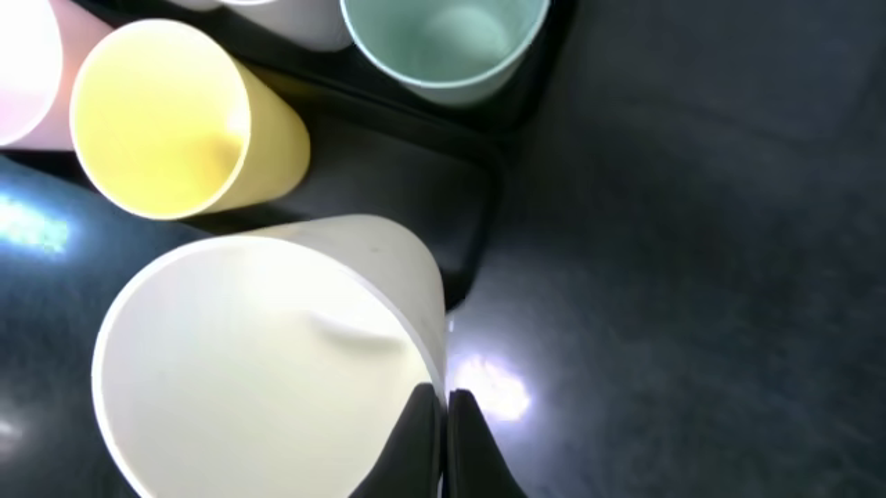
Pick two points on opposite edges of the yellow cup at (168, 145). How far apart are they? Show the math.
Physical span ≈ 7.4 cm
Endpoints: (117, 204), (240, 65)
Span in pixels = √((240 − 117)² + (204 − 65)²) = 186 px
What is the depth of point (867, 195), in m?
0.232
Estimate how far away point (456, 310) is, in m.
0.259
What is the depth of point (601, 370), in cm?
25.3
